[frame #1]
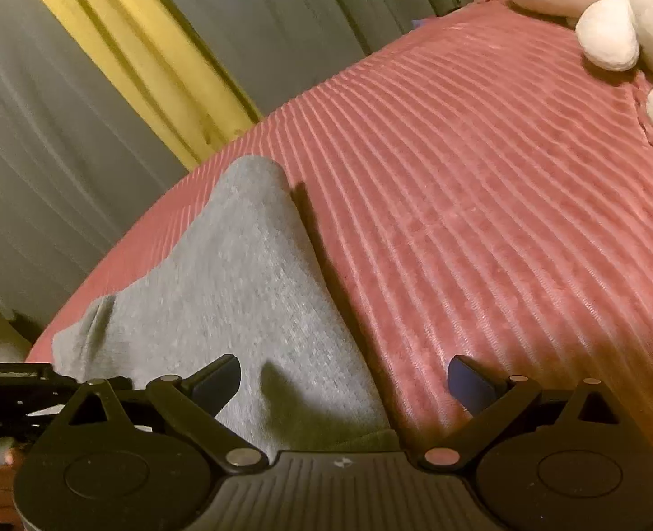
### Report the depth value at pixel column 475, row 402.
0.097 m

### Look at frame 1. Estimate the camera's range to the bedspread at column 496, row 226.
0.169 m

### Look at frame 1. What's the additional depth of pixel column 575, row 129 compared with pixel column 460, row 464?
0.121 m

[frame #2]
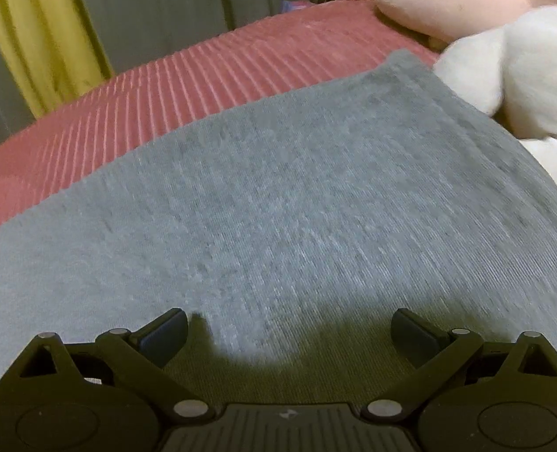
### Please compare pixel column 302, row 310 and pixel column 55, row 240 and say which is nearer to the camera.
pixel column 302, row 310

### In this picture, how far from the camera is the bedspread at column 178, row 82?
0.301 m

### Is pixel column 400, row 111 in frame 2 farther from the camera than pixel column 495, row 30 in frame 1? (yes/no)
no

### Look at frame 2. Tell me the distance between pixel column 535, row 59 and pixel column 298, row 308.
0.211 m

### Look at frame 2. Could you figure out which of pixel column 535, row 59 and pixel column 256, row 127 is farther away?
pixel column 256, row 127

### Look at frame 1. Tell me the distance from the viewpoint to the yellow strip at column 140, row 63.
0.796 m

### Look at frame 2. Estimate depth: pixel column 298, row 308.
0.145 m

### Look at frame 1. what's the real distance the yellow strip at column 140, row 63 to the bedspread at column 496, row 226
1.124 m

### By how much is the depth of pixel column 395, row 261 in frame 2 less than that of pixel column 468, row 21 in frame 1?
0.183 m

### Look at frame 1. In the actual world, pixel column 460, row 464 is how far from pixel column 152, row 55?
1.179 m

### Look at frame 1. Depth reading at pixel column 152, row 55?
0.795 m

